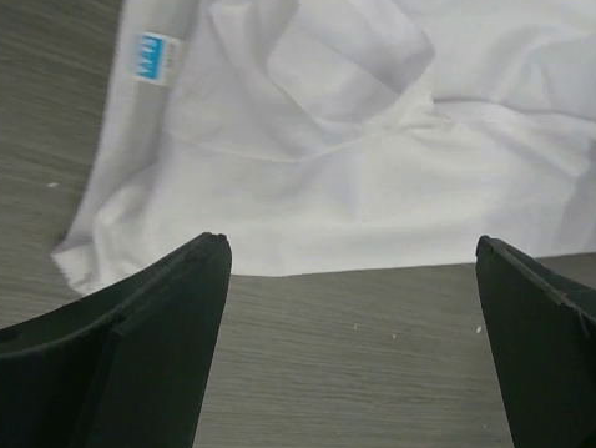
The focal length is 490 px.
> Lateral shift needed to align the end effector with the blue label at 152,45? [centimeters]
left by 10.2
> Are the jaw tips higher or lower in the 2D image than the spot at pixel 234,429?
higher
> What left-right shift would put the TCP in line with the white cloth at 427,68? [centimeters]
right by 4.3
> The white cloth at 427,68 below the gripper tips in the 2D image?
no
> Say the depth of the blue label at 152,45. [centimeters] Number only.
24.8
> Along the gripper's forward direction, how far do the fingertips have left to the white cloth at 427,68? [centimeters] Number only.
15.9
